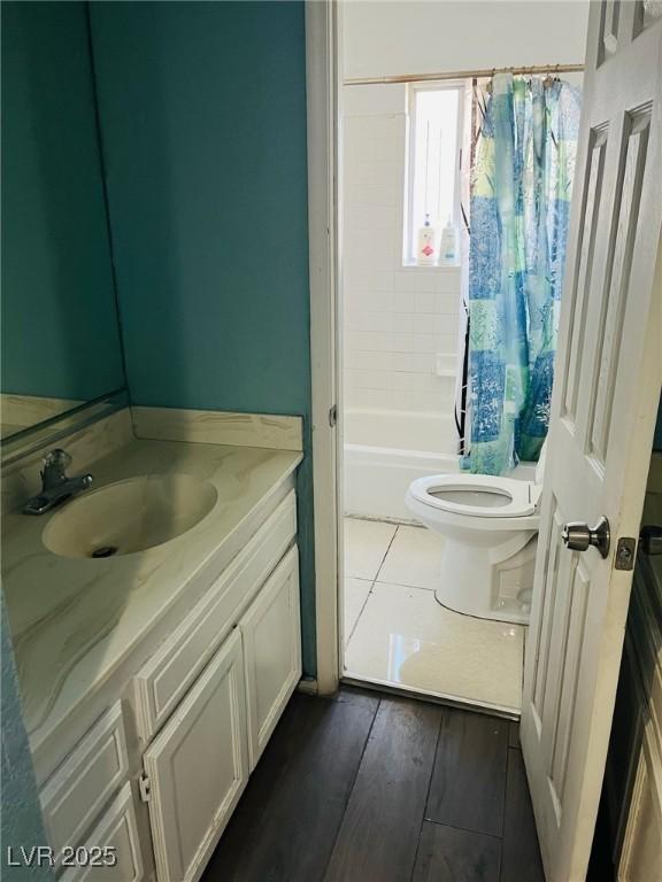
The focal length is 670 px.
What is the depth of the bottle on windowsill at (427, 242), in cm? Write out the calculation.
Edges: (426, 214), (426, 265)
Actual span: about 26.7 cm
Span in pixels = 265 - 214 = 51 px
Depth = focal length * actual span / span in pixels = 670 * 26.7 / 51 = 350.8 cm
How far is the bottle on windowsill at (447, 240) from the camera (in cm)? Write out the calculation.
Edges: (451, 220), (446, 265)
Actual span: about 23.4 cm
Span in pixels = sqrt((451 - 446)^2 + (265 - 220)^2) = 45 px
Depth = focal length * actual span / span in pixels = 670 * 23.4 / 45 = 348.4 cm
